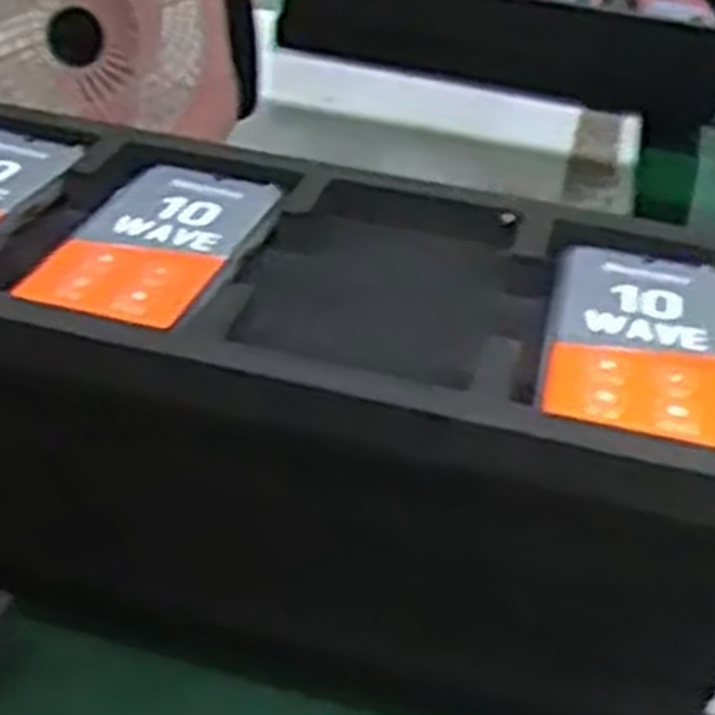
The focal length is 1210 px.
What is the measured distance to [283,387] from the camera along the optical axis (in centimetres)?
46.1

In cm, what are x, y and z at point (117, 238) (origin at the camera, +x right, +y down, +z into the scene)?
(-11.7, -5.8, 58.4)

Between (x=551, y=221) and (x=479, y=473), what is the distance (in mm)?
193

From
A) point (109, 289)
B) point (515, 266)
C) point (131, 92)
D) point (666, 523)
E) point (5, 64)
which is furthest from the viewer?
point (5, 64)

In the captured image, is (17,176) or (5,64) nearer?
(17,176)

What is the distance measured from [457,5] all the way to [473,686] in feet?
3.063

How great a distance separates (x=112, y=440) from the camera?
19.79 inches

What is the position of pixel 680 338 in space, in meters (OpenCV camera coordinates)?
(0.141, -0.008, 0.547)

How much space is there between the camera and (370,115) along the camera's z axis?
1.213 m

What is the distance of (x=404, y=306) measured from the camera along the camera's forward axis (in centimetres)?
58.8

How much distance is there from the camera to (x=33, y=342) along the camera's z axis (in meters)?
0.477

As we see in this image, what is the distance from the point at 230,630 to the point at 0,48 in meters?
0.631

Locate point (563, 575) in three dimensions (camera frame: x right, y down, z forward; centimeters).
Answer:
(8.3, 8.8, 49.7)

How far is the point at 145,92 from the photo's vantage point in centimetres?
90.6

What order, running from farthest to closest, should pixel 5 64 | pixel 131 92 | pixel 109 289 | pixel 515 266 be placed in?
pixel 5 64
pixel 131 92
pixel 515 266
pixel 109 289

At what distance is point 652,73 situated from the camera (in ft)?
4.310

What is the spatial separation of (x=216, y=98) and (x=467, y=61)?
524 millimetres

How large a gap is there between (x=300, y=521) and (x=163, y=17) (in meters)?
0.549

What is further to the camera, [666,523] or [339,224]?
[339,224]

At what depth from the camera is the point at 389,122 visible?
1208 millimetres

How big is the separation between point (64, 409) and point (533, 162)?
29.83 inches

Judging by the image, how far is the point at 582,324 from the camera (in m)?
0.553

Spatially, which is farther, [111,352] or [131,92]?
[131,92]
